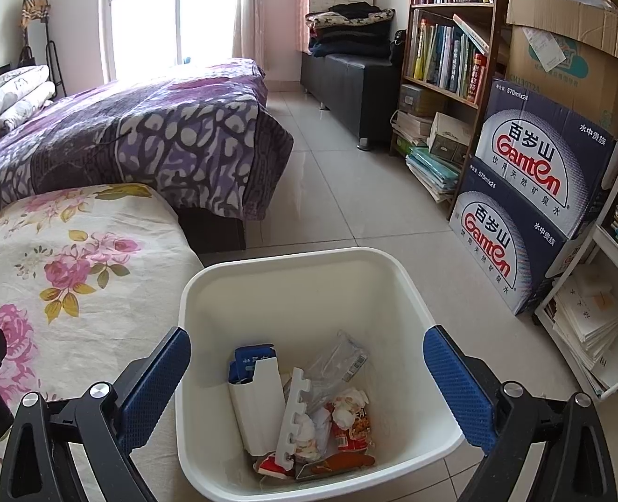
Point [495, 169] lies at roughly 23.4 in from the camera.
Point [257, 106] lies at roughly 20.4 in from the camera.
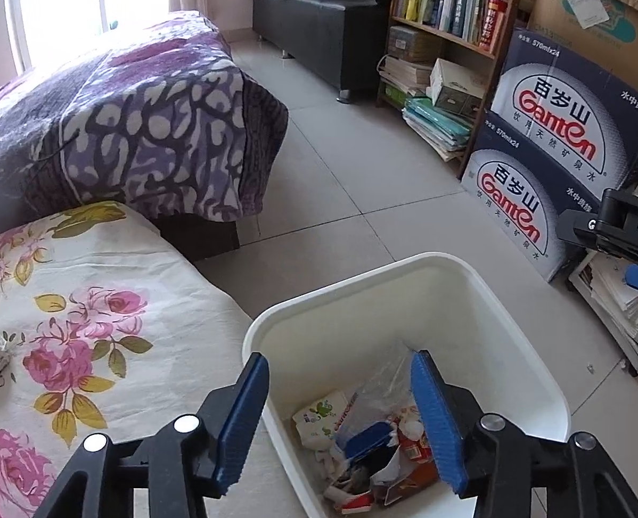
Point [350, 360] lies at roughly 14.5 in from the camera.
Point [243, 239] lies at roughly 26.5 in from the camera.
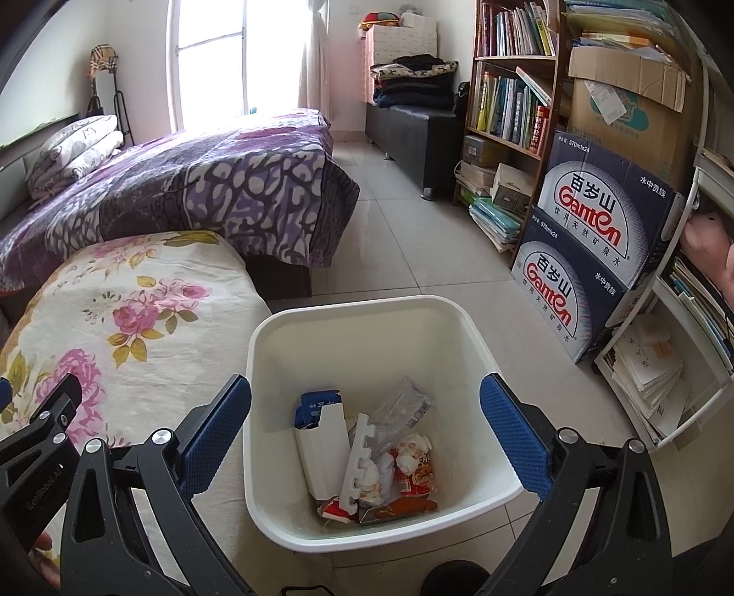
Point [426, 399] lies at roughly 14.3 in from the camera.
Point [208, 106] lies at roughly 72.0 in from the camera.
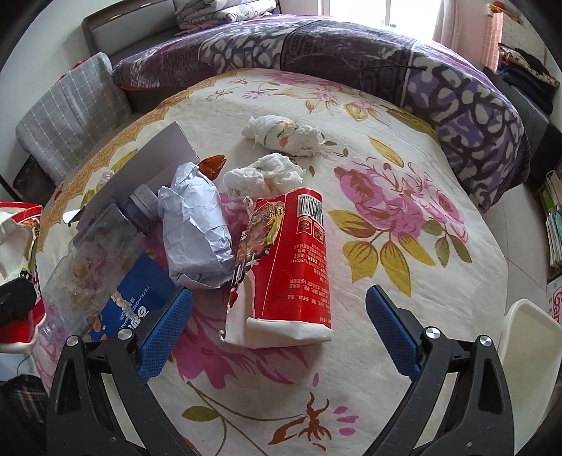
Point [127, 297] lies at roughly 5.1 in from the camera.
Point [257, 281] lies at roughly 4.3 in from the camera.
